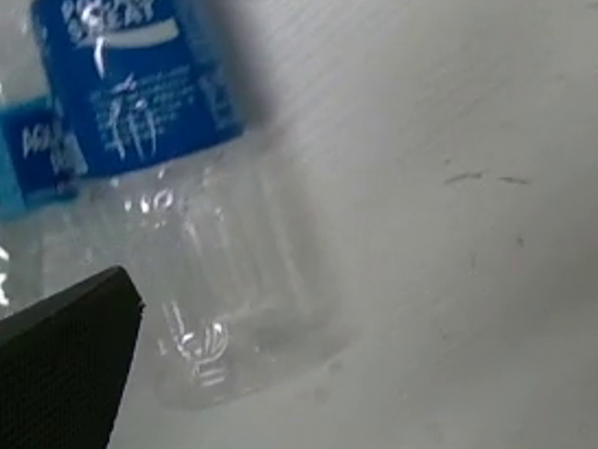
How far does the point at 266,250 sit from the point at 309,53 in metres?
0.09

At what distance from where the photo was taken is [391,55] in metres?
0.35

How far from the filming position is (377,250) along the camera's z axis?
0.37m

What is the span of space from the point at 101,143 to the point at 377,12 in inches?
4.68

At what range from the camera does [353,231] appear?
0.37m

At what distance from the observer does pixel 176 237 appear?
384mm

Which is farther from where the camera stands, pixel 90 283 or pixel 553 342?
pixel 553 342

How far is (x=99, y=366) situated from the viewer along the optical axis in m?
0.14

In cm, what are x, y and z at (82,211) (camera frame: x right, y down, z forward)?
(-9.3, -0.6, 38.9)

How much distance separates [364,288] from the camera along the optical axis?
37.3 cm

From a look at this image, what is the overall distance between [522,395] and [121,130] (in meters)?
0.20

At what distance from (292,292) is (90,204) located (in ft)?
0.31

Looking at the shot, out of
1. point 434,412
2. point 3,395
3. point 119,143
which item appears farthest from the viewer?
point 434,412

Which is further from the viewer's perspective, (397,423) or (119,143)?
(397,423)

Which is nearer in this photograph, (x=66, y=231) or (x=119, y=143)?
(x=119, y=143)

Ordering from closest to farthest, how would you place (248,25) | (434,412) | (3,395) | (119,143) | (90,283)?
(3,395) < (90,283) < (119,143) < (248,25) < (434,412)

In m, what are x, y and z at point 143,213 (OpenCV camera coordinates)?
(-0.066, -0.005, 0.384)

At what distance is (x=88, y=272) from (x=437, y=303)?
0.15 metres

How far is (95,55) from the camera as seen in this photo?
30.9 cm

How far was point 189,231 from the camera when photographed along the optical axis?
0.38 meters

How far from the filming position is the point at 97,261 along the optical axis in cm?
39.3

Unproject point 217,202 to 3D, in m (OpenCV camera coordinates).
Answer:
(-0.034, -0.010, 0.376)

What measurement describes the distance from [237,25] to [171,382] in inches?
6.39
